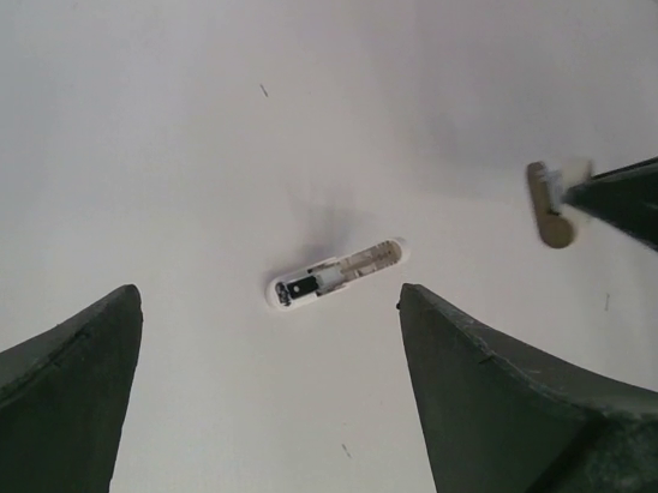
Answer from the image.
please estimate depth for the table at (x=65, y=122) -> 35.1 centimetres.
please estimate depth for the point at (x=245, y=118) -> 42.6 centimetres.
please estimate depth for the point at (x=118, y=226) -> 35.2 centimetres.
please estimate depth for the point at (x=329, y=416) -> 39.6 centimetres.
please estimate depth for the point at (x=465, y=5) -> 61.1 centimetres.
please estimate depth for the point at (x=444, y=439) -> 11.5 centimetres.
